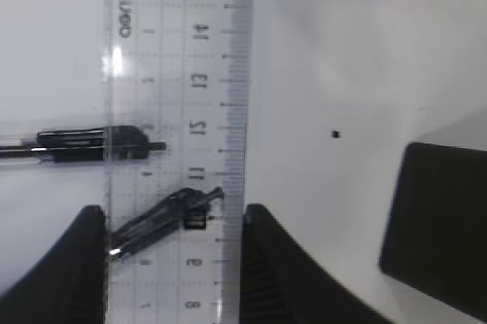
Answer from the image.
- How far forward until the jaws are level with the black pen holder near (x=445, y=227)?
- That'd be 96 millimetres.
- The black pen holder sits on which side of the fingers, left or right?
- Easy: right.
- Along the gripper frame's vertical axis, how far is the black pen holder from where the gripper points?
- A correction of 77 millimetres down.
